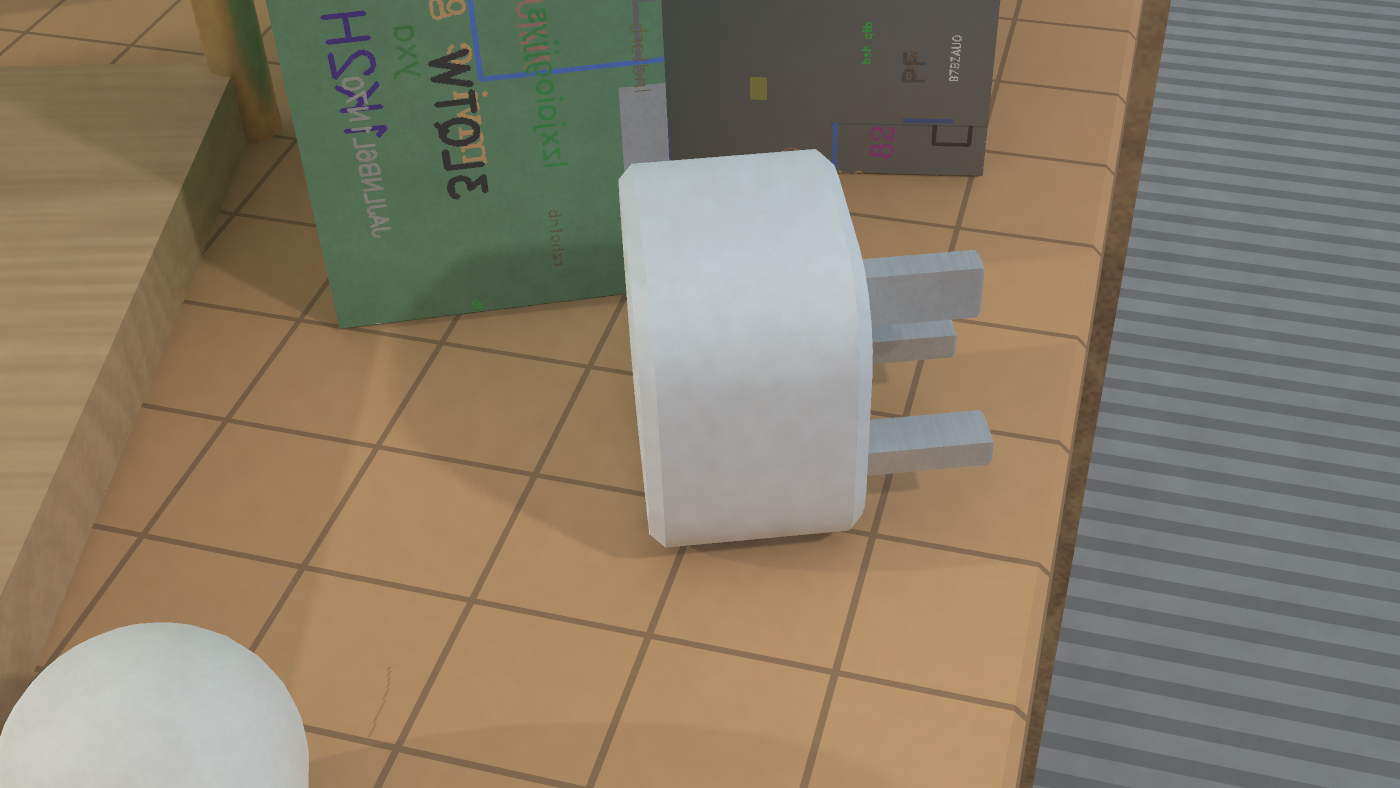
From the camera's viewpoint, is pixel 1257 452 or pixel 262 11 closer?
pixel 262 11

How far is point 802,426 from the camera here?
0.198m

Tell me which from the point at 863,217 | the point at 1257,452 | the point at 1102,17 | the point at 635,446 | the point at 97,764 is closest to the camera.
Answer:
the point at 97,764

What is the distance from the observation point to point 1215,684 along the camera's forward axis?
1237 mm

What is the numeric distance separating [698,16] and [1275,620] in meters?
1.136

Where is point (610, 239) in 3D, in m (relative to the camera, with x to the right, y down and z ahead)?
(-0.014, -0.024, 0.253)

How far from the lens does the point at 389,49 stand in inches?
8.91

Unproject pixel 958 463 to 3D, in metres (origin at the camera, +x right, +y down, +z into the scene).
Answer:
(0.034, 0.009, 0.214)

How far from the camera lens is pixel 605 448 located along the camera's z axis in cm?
23.5

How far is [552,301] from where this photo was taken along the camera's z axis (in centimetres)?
25.9

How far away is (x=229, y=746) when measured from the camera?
16.4cm

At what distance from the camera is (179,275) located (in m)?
0.261

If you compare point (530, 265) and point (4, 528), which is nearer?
point (4, 528)

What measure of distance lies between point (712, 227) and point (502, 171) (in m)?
0.055

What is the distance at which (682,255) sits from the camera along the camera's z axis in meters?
0.194

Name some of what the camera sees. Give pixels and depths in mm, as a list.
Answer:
- plug [776, 348]: 191 mm

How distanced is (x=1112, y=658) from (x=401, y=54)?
44.12 inches

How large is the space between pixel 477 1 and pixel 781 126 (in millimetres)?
72
